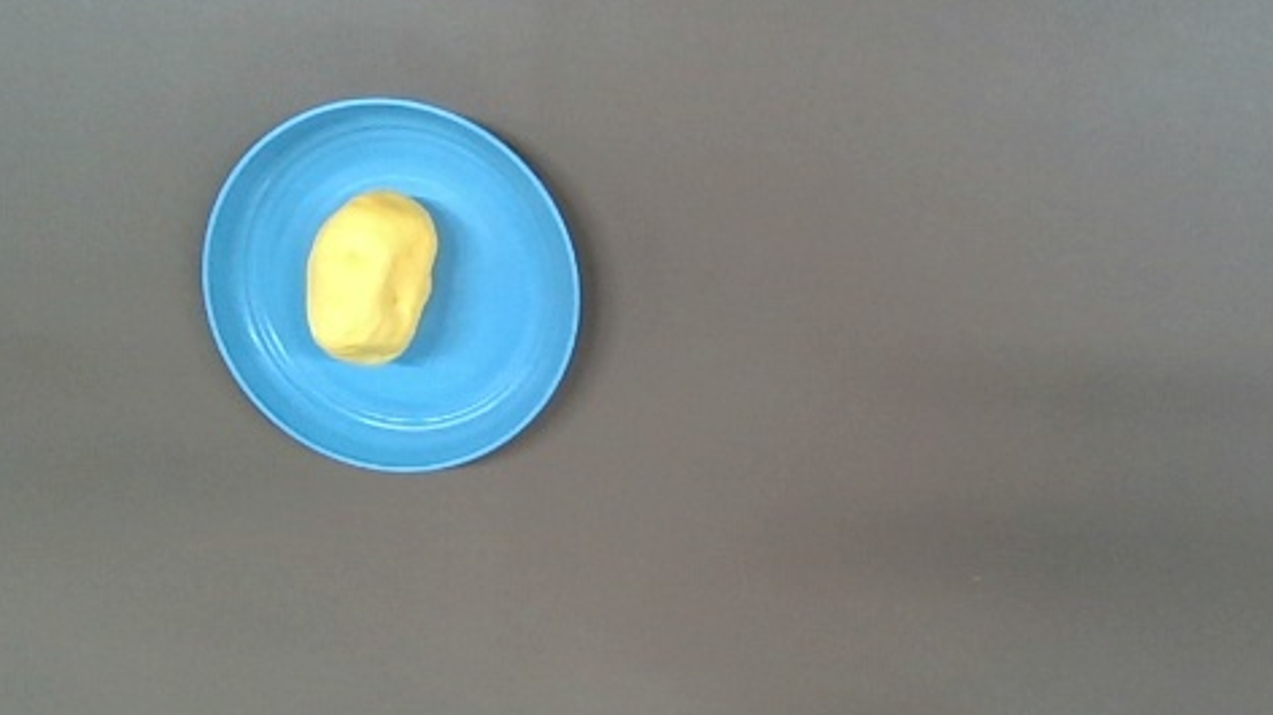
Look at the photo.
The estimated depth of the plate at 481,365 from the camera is 22.7 in.
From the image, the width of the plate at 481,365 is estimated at 7.9 in.
